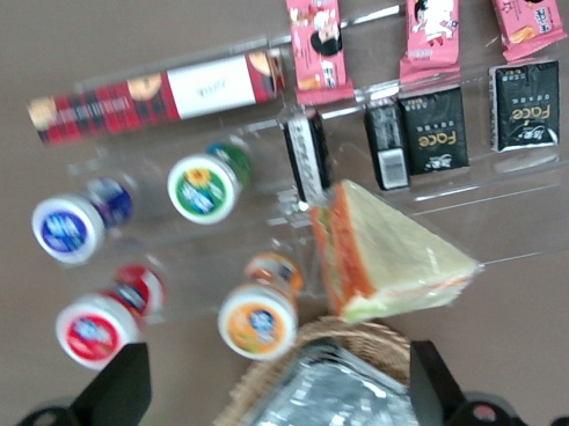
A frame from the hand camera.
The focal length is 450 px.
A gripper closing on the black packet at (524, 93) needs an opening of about 5.5 cm.
